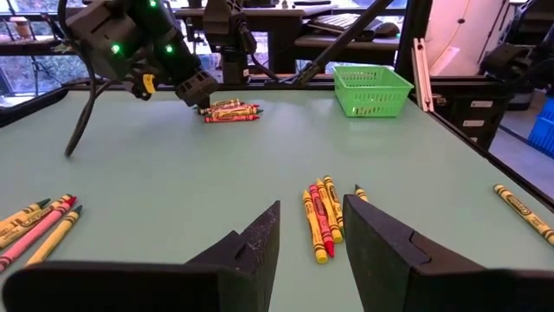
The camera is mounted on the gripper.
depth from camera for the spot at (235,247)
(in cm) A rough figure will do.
That's 6 cm.
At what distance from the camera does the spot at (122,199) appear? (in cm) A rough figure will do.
Estimated at 29 cm.
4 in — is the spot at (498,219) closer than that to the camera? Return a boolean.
false
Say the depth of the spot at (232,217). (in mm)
I'd say 266 mm.
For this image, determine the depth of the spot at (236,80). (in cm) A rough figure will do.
Looks like 60 cm.
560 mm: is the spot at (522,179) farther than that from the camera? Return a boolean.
false
